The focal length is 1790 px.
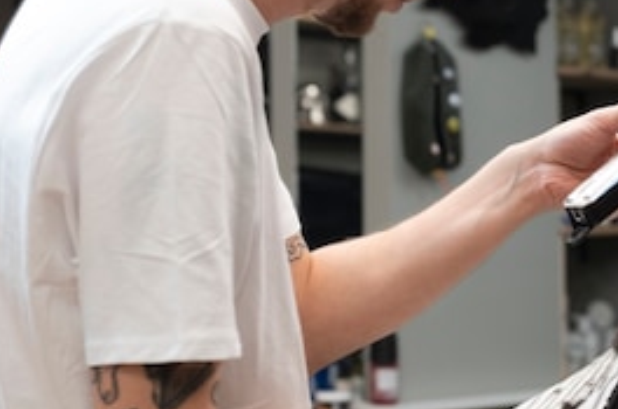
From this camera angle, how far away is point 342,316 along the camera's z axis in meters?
1.80

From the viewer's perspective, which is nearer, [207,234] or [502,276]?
[207,234]

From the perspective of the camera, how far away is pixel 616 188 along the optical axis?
1.58 m

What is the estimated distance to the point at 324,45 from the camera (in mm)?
5756

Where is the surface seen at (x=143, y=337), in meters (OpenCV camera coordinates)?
(-0.11, 0.09, 1.25)

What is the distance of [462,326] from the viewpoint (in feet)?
18.5

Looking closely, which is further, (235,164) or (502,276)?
(502,276)

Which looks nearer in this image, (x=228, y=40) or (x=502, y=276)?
(x=228, y=40)

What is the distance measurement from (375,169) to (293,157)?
9.9 inches

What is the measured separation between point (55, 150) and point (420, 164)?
13.7ft

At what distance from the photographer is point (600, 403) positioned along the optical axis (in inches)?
75.4

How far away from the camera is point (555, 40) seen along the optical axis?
5.95 meters

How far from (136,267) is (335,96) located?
14.6 ft

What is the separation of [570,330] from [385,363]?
114 centimetres

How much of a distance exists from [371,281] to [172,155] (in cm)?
60

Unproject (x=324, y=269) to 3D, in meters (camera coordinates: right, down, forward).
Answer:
(0.02, 0.07, 1.81)

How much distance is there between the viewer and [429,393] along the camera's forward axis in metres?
5.53

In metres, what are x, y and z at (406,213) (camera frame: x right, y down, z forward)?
(0.30, 0.03, 5.49)

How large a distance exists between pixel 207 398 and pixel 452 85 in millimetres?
4273

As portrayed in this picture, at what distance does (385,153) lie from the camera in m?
5.44

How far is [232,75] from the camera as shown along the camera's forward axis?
51.3 inches
